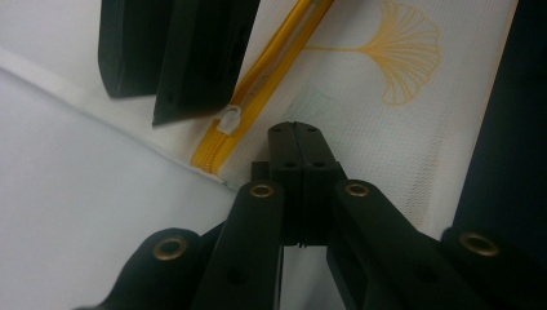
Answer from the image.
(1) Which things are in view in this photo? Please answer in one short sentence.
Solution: A zippered pouch with a printed leaf design, a pale surface, a dark area at the right and the gripper's jointed fingers are in view.
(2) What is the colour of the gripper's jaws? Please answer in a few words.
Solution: They are black.
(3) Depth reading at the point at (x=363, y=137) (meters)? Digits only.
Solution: 0.112
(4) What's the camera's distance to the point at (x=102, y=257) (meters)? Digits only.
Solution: 0.101
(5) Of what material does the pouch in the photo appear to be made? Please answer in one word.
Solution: Mesh
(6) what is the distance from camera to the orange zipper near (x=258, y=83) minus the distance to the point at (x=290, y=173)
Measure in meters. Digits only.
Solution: 0.060
